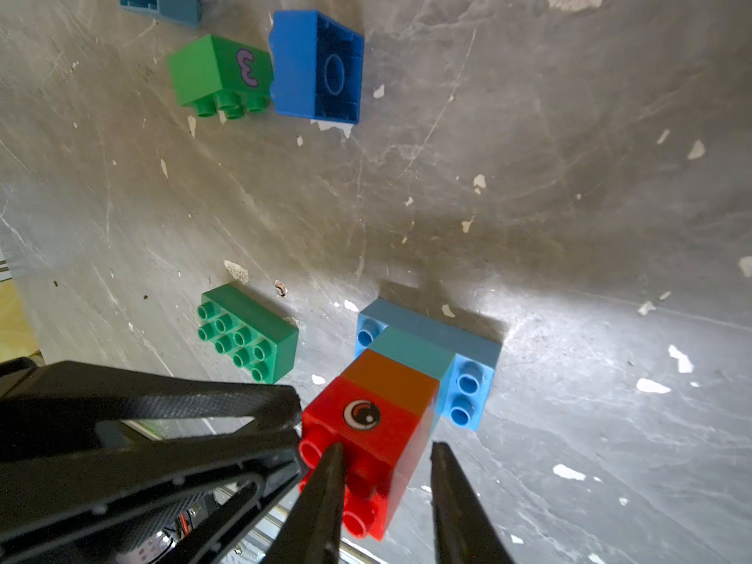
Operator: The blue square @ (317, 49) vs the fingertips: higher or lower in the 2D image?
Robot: The blue square @ (317, 49) is higher in the 2D image.
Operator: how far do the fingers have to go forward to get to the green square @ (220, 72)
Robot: About 9.4 centimetres along the axis.
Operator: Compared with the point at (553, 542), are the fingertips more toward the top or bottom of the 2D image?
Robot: The fingertips are closer to the top edge than the point at (553, 542).
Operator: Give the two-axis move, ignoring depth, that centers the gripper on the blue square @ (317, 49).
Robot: Just 2.4 centimetres to the left and 10.2 centimetres up.
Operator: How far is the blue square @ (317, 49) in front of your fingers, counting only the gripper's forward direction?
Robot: Around 7.4 centimetres to go.
